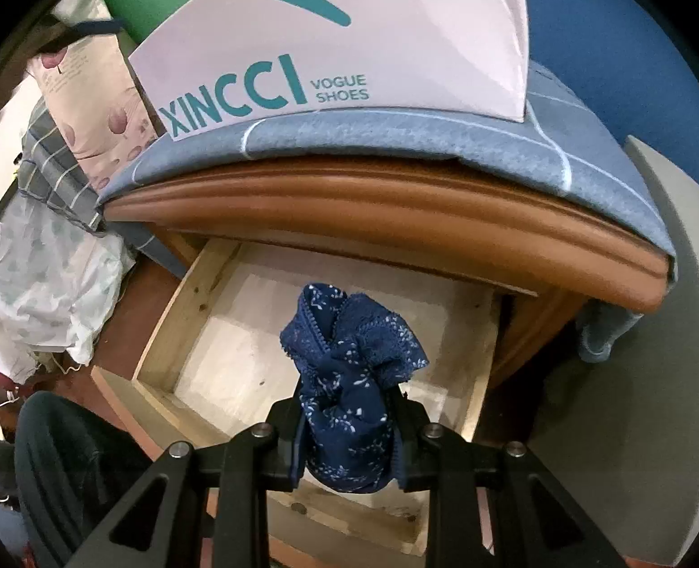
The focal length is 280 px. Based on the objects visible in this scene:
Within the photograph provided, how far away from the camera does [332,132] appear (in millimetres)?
92

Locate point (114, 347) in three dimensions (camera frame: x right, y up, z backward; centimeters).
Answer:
(-88.9, -22.2, -74.2)

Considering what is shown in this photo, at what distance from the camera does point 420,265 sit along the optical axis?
16.5 cm

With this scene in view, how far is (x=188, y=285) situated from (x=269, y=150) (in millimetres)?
292

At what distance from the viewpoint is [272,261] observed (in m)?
0.39

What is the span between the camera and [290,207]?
0.379 feet

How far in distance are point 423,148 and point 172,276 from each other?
3.358 ft

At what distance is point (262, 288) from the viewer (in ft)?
1.22

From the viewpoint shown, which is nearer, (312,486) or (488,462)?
(488,462)

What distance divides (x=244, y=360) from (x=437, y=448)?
299mm

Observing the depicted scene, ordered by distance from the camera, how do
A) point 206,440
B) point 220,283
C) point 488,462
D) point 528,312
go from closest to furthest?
point 488,462 → point 528,312 → point 206,440 → point 220,283

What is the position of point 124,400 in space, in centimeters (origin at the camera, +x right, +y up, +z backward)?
(-22.0, -10.9, -18.4)

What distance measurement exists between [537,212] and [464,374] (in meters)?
0.22

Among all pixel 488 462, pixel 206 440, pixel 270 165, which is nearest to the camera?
pixel 488 462

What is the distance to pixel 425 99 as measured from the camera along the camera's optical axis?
4.66 inches

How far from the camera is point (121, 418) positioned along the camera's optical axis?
16.5 centimetres

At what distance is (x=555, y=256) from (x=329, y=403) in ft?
0.30

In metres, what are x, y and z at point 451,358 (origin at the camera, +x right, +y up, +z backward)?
(0.107, -0.076, -0.268)

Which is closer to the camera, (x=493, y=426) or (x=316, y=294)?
(x=316, y=294)

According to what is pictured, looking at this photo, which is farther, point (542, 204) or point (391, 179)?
point (391, 179)

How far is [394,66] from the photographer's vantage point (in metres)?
0.11

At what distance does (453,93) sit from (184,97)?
0.20 metres

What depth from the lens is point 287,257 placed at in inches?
15.35
